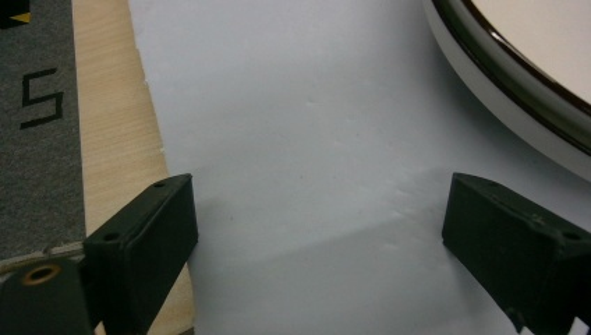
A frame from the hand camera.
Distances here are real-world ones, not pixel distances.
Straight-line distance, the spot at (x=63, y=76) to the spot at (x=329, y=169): 106.0 centimetres.
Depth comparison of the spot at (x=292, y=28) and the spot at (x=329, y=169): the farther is the spot at (x=292, y=28).
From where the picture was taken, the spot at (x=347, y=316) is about 9.1 centimetres away.
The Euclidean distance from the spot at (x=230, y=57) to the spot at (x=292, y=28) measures 3.0 centimetres.
